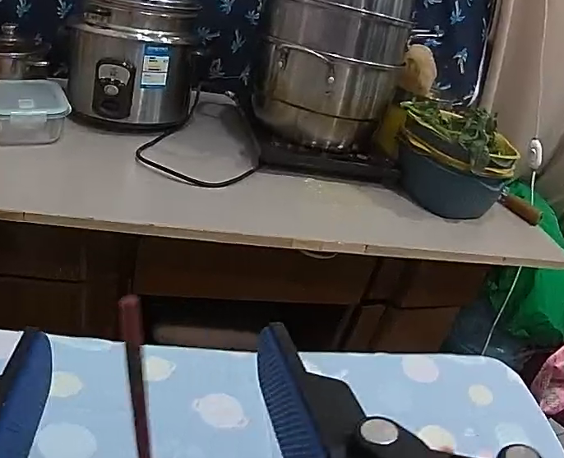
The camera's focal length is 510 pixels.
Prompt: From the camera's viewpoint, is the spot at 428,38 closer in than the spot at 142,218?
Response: Nope

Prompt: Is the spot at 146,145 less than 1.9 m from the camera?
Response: Yep

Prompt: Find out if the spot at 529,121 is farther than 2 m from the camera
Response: Nope

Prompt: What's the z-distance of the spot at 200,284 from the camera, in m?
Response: 0.822

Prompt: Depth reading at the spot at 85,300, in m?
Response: 0.823

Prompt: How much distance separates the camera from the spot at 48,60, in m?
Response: 0.936

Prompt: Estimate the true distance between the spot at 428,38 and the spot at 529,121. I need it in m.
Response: 0.330

